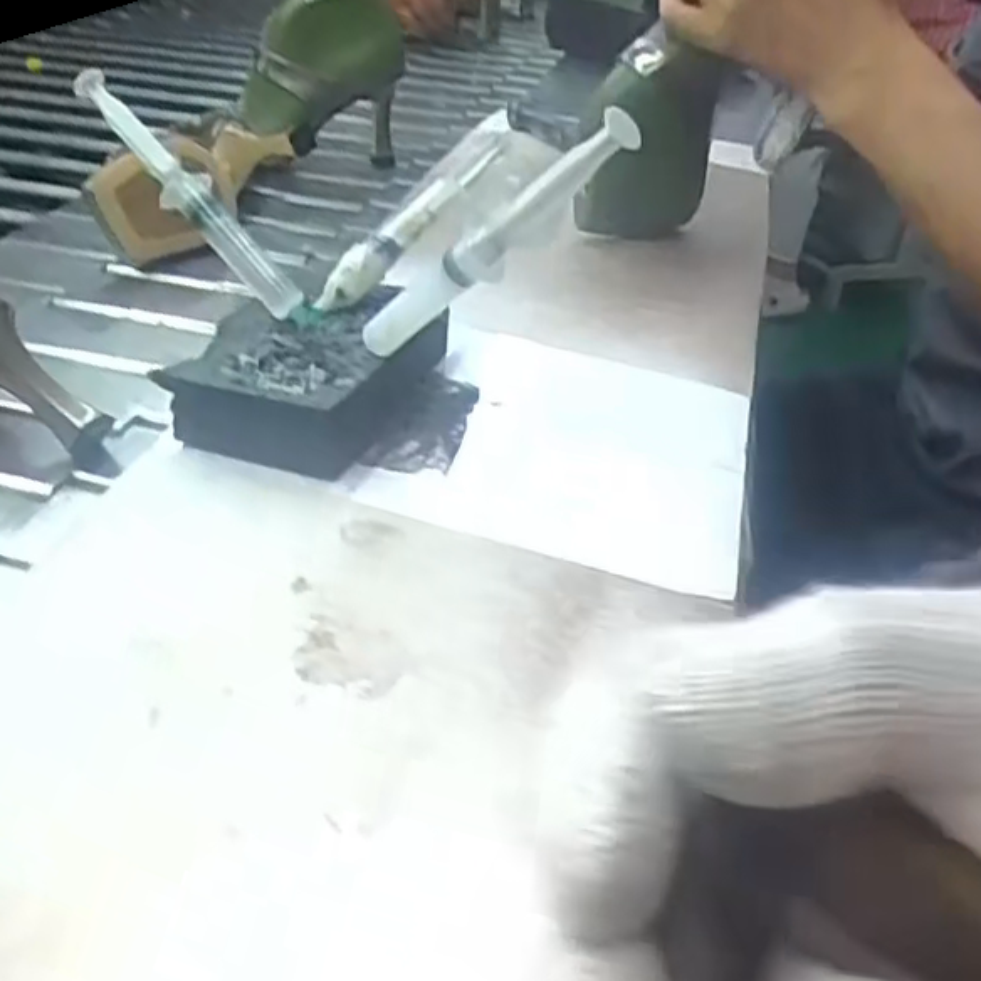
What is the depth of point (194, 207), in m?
0.484
